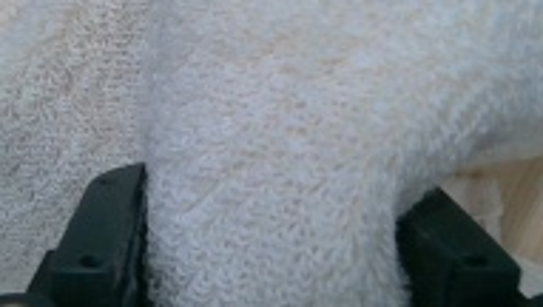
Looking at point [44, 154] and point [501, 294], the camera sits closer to point [501, 294].
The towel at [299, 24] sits nine centimetres from the camera.
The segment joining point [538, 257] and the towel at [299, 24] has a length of fourteen centimetres.
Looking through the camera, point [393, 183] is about nine centimetres away.
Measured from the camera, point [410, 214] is nine centimetres away.
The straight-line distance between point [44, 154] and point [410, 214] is seven centimetres.
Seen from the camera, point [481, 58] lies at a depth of nine centimetres.
